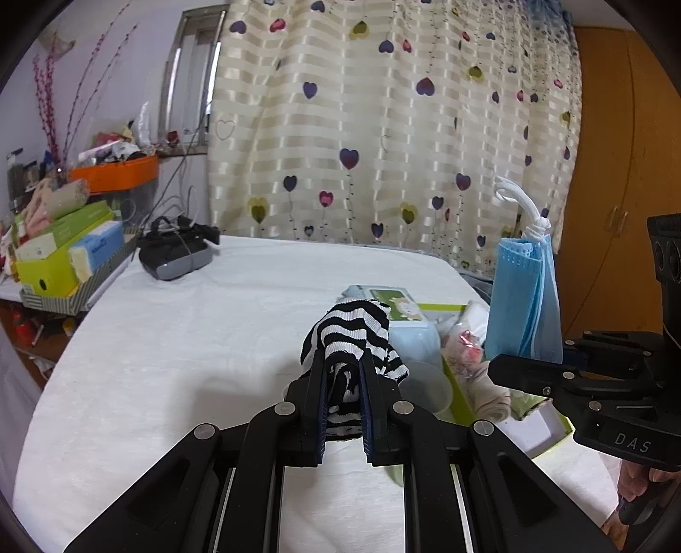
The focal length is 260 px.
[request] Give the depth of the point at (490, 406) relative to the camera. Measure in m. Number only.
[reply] 0.232
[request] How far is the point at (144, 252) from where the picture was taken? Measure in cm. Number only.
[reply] 37.1
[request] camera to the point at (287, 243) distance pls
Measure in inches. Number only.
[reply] 23.1
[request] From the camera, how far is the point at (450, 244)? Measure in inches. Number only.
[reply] 37.8
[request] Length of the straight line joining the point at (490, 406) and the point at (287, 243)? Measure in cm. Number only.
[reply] 51.1
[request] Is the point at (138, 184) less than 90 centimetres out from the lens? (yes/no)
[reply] yes
